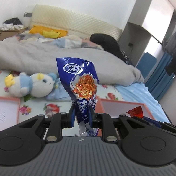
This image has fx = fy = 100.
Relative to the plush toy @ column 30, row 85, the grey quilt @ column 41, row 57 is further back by 0.218 m.
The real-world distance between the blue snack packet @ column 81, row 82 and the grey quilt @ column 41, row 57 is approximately 0.614 m.
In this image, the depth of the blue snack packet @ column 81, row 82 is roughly 0.140 m.
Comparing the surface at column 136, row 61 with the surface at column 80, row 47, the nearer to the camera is the surface at column 80, row 47.
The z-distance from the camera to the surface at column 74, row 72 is 0.136 m.
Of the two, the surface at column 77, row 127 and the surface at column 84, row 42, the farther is the surface at column 84, row 42.
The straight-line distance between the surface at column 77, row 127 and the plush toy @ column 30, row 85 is 0.284 m.
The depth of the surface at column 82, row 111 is 0.139 m.
